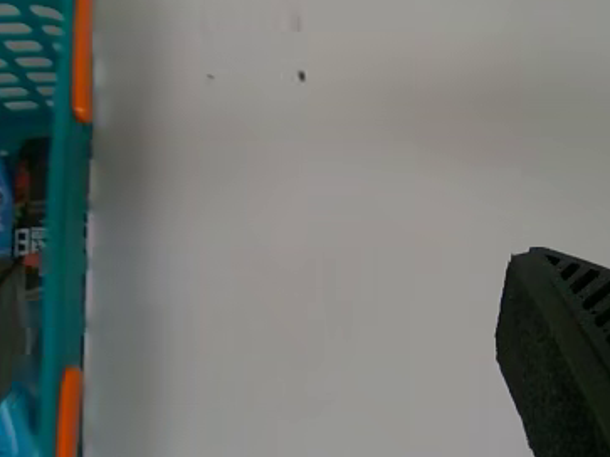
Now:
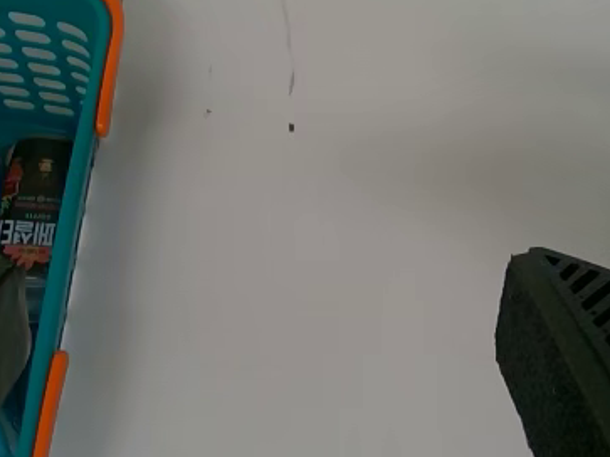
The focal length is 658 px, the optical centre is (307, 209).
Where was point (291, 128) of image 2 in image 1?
[301, 78]
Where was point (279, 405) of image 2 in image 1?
[333, 389]
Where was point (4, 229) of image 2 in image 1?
[20, 239]
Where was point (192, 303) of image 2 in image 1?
[220, 289]
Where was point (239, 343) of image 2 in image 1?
[278, 327]
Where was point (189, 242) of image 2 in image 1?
[207, 223]
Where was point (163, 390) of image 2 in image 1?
[202, 390]
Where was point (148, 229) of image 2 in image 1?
[161, 215]
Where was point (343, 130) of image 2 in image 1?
[361, 69]
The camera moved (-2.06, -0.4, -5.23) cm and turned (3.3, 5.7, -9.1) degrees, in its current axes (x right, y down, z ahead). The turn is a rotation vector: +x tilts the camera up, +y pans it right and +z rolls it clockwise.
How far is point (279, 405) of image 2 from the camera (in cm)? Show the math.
Same point in image 1: (333, 389)
Lens distortion: small
Without the rotation = (333, 389) rotated by (-3.3, -5.7, 9.1) degrees = (235, 428)
Parallax in x = 235 - 279 = -44 px
Pixels from centre = 235 - 307 = -72 px
Depth = (focal length × move right - pixels from centre × move ahead) / parallax = (658 × (-2.06) - (-72) × (-5.23)) / (-44) = (-1355.48 - 376.56) / (-44) = -1732.04 / (-44) = 39.4 cm
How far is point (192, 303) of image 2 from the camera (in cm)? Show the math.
Same point in image 1: (220, 289)
Lens distortion: small
Without the rotation = (220, 289) rotated by (-3.3, -5.7, 9.1) degrees = (136, 309)
Parallax in x = 136 - 192 = -56 px
Pixels from centre = 136 - 307 = -171 px
Depth = (focal length × move right - pixels from centre × move ahead) / parallax = (658 × (-2.06) - (-171) × (-5.23)) / (-56) = (-1355.48 - 894.33) / (-56) = -2249.81 / (-56) = 40.2 cm
